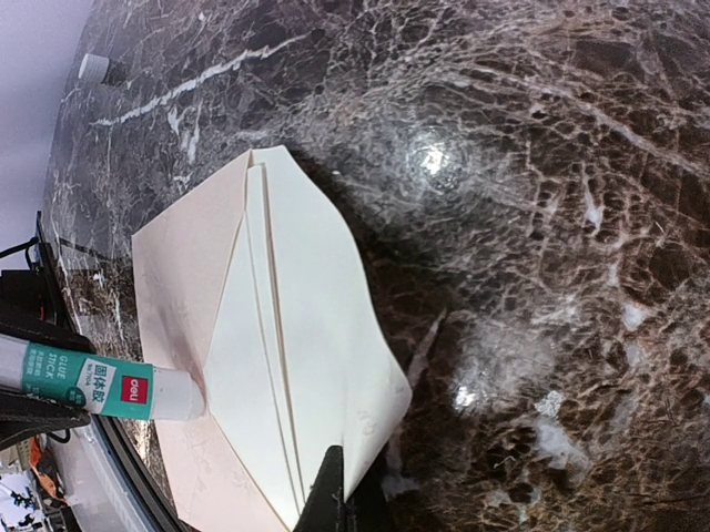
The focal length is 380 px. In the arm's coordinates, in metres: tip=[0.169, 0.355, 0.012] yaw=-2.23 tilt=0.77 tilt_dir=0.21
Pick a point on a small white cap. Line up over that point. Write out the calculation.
Small white cap: at (179, 401)
Spot straight below the gripper: (352, 455)
Offset right in the picture ~ -0.072 m
Offset up in the picture ~ 0.002 m
Picture right, in the arm's axes = (cos(yaw), sin(yaw)) = (cos(-2.23), sin(-2.23)) = (-0.612, -0.790)
Picture up, in the arm's axes = (-sin(yaw), cos(yaw)) = (0.790, -0.612)
Move = offset right * picture right + offset up * picture up = -0.072 * (-0.612, -0.790) + 0.002 * (0.790, -0.612) = (0.046, 0.056) m
New position = tip + move = (0.169, 0.355) + (0.046, 0.056) = (0.215, 0.411) m
Distance to move = sqrt(0.046**2 + 0.056**2) = 0.072 m
Already lined up (within 0.02 m)? 0.072 >= 0.02, so no
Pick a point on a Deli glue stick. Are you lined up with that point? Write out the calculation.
Deli glue stick: at (109, 387)
Spot straight below the gripper: (352, 455)
Offset right in the picture ~ -0.080 m
Offset up in the picture ~ 0.010 m
Picture right, in the arm's axes = (cos(yaw), sin(yaw)) = (cos(-2.23), sin(-2.23)) = (-0.612, -0.790)
Picture up, in the arm's axes = (-sin(yaw), cos(yaw)) = (0.790, -0.612)
Move = offset right * picture right + offset up * picture up = -0.080 * (-0.612, -0.790) + 0.010 * (0.790, -0.612) = (0.057, 0.057) m
New position = tip + move = (0.169, 0.355) + (0.057, 0.057) = (0.226, 0.412) m
Distance to move = sqrt(0.057**2 + 0.057**2) = 0.081 m
Lined up (within 0.02 m)? 0.081 >= 0.02, so no
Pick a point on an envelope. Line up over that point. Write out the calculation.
Envelope: at (252, 294)
Spot straight below the gripper: (352, 455)
Offset right in the picture ~ -0.037 m
Offset up in the picture ~ 0.045 m
Picture right, in the arm's axes = (cos(yaw), sin(yaw)) = (cos(-2.23), sin(-2.23)) = (-0.612, -0.790)
Picture up, in the arm's axes = (-sin(yaw), cos(yaw)) = (0.790, -0.612)
Move = offset right * picture right + offset up * picture up = -0.037 * (-0.612, -0.790) + 0.045 * (0.790, -0.612) = (0.058, 0.002) m
New position = tip + move = (0.169, 0.355) + (0.058, 0.002) = (0.227, 0.357) m
Distance to move = sqrt(0.058**2 + 0.002**2) = 0.058 m
Already lined up (within 0.02 m)? 0.058 >= 0.02, so no
